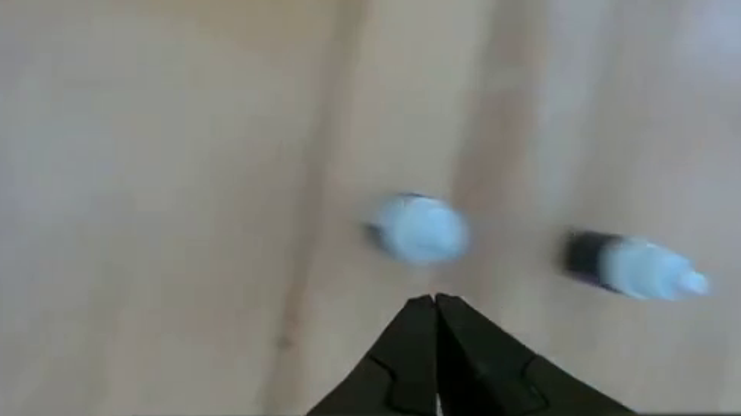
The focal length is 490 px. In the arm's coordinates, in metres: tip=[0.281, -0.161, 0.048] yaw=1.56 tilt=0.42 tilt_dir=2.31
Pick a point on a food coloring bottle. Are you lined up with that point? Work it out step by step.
Food coloring bottle: at (416, 228)
Where the gripper would land: (363, 270)
Error right in the image ≈ 0.005 m
Error up in the image ≈ 0.016 m
Image right, in the arm's axes = (cos(yaw), sin(yaw)) = (cos(1.56), sin(1.56)) = (0.011, 1.000)
Image up, in the arm's axes = (-sin(yaw), cos(yaw)) = (-1.000, 0.011)
Move = error right · image right + error up · image up = 0.005 · (0.011, 1.000) + 0.016 · (-1.000, 0.011) = (-0.016, 0.005) m
New position = tip + move = (0.281, -0.161) + (-0.016, 0.005) = (0.265, -0.156) m
Length of the move = √((-0.016)² + 0.005²) = 0.017 m
Lined up (within 0.02 m)? 0.017 < 0.02, so yes
